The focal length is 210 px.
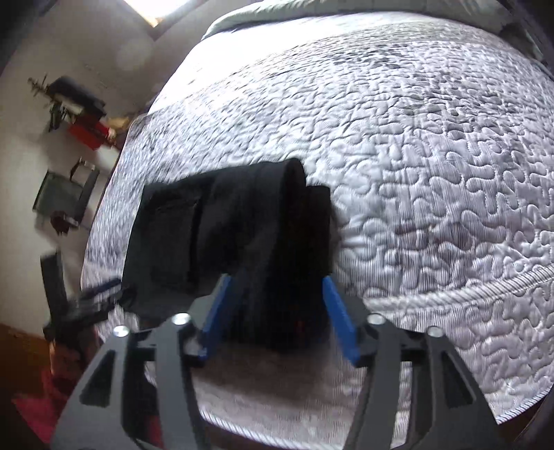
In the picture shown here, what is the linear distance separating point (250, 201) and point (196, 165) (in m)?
0.23

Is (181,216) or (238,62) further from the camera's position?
(238,62)

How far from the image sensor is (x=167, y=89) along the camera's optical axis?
80.9cm

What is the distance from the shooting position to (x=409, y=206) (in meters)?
0.17

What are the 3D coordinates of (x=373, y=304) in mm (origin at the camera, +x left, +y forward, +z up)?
(-85, 167, -68)

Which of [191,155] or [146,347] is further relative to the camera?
[191,155]

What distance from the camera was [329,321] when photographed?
17.7 cm

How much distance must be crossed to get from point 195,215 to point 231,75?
532mm

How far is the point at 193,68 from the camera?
0.78m

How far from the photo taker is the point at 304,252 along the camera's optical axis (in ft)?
0.61

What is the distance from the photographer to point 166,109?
0.62 m

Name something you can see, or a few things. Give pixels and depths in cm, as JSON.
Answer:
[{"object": "folded black pants", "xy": [228, 235], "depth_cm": 18.6}]

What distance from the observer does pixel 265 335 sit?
15.6 cm

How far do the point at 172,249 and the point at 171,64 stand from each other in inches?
93.04

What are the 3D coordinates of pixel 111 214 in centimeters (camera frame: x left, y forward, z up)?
(48.2, 47.5, 3.9)

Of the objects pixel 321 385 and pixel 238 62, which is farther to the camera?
pixel 238 62

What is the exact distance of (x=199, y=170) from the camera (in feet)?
1.10

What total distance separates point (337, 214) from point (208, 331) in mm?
167
